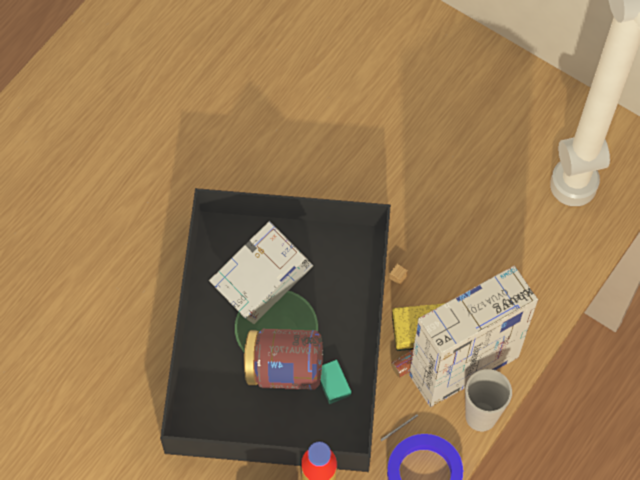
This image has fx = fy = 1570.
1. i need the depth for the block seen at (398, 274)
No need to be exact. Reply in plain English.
Maybe 8 ft.
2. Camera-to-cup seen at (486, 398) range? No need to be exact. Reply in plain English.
Its depth is about 8 ft.
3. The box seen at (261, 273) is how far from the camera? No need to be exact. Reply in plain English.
Approximately 8 ft.
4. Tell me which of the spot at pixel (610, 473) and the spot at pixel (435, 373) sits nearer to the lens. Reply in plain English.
The spot at pixel (435, 373) is nearer the lens.
